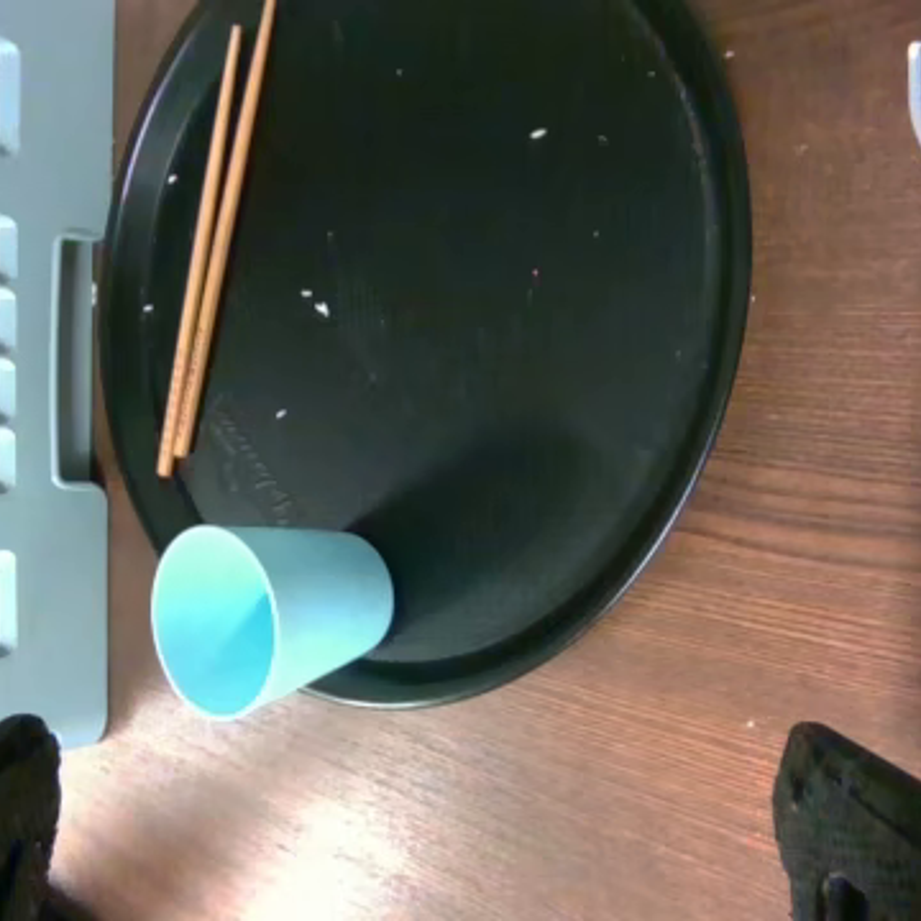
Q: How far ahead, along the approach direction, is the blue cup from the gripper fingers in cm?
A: 18.3 cm
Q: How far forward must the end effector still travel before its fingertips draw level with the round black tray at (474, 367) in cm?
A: 26.2 cm
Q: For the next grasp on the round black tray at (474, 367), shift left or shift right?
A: Right
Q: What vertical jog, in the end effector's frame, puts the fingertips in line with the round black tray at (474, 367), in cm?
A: 3.8 cm down
